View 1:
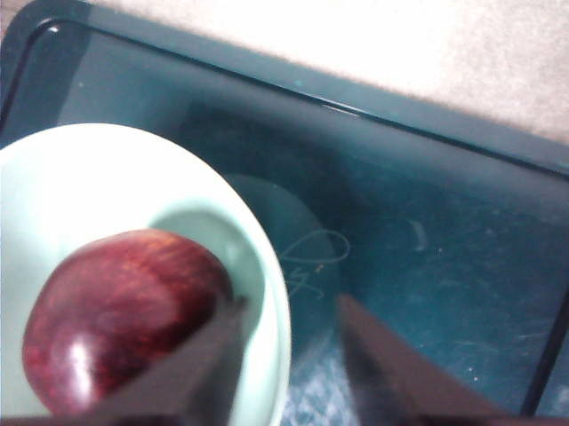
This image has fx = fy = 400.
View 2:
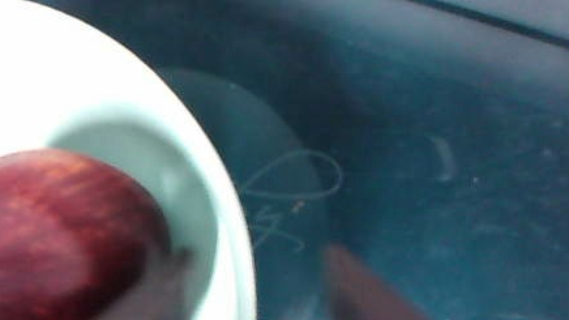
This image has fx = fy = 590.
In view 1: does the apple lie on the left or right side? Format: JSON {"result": "left"}
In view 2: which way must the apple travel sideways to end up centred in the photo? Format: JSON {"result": "right"}
